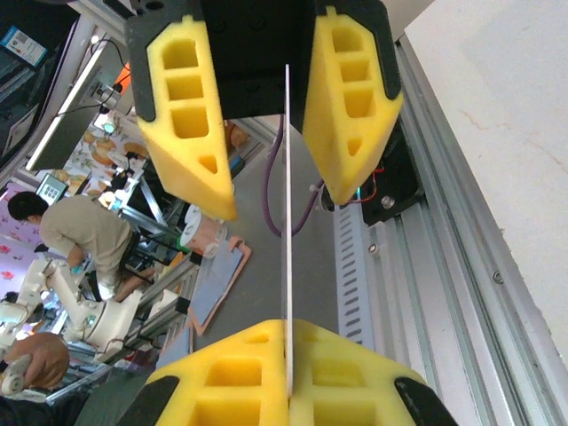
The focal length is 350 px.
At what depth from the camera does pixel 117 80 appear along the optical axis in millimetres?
836

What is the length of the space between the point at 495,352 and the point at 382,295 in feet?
0.35

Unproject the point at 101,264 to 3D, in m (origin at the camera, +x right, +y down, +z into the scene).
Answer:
(-1.453, 0.410, 2.788)

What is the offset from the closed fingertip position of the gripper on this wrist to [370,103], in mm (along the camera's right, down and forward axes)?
(28, -71, 24)

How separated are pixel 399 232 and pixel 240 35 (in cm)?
25.4

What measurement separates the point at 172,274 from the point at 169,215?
3194 millimetres

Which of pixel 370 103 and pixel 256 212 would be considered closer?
pixel 370 103

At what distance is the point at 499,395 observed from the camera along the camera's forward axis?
20.5 cm

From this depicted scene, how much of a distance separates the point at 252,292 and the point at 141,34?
0.43m

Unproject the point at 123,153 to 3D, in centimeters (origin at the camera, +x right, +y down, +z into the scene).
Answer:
(-199.7, -75.7, 437.6)

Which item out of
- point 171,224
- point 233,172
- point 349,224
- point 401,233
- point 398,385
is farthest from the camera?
point 171,224

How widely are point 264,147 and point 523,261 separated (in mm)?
631

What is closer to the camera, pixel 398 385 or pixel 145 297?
pixel 398 385

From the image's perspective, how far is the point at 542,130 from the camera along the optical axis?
0.27m

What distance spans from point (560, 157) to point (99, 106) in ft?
2.96

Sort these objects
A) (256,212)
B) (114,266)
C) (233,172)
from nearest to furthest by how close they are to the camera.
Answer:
(256,212) → (233,172) → (114,266)

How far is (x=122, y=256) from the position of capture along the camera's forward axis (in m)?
2.91

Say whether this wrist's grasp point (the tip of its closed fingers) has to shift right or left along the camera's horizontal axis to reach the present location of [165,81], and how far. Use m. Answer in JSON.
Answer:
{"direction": "left", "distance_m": 0.038}

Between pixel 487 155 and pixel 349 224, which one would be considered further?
pixel 349 224

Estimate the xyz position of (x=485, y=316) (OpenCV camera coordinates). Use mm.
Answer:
(138, 70, 234)

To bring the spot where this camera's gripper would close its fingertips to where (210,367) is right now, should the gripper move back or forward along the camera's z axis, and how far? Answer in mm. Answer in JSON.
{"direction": "back", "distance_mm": 25}

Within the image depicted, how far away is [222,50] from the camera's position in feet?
0.48

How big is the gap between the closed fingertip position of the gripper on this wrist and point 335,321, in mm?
266

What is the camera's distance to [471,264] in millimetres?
260

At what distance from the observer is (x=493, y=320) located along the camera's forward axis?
0.23 meters

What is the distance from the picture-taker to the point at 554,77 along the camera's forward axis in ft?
0.94

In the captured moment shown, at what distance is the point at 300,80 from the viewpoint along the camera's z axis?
15.7cm
